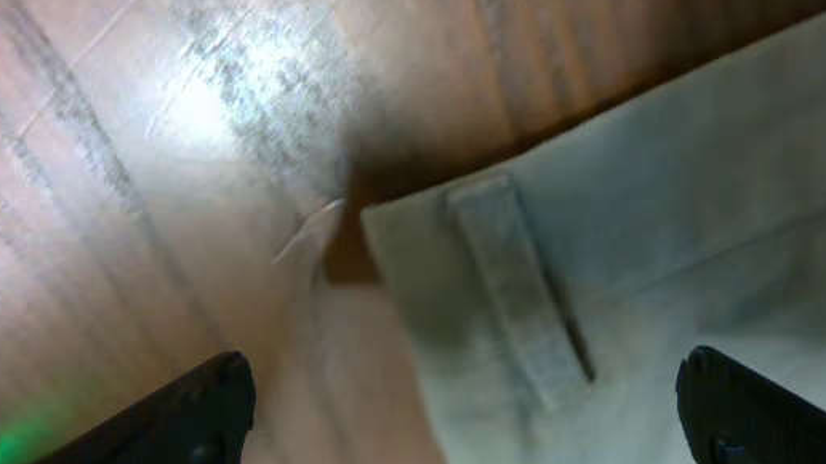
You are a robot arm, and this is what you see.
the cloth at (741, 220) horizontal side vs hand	right
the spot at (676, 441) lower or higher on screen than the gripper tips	lower
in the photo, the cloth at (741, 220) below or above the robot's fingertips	above
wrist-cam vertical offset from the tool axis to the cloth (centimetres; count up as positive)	2
